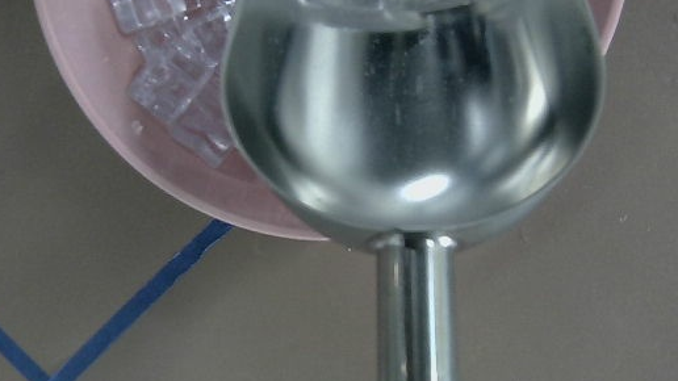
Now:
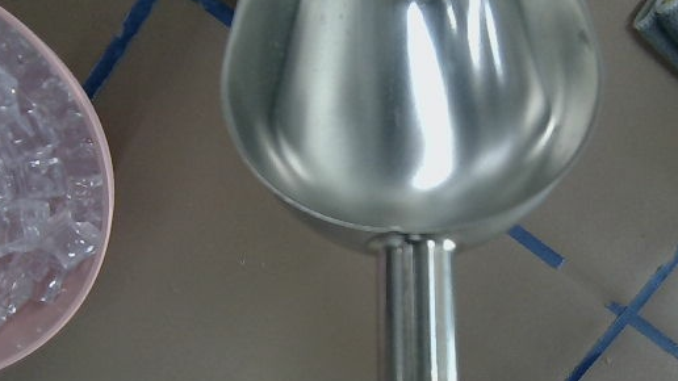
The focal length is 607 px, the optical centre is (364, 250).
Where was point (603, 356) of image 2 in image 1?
out of view
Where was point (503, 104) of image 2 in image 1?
moved
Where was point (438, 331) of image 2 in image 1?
moved
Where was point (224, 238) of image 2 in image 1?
[609, 180]
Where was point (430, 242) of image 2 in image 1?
moved
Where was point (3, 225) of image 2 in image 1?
hidden
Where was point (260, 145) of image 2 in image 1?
moved
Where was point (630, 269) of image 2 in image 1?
out of view
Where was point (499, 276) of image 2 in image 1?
out of view
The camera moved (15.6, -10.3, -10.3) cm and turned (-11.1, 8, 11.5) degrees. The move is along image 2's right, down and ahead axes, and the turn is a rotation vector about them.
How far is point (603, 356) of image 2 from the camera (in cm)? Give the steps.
In image 1: out of view, so can't triangulate
Estimated depth ≈ 46.8 cm
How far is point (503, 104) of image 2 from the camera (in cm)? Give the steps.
In image 1: it moved, so can't triangulate
Estimated depth ≈ 15.2 cm
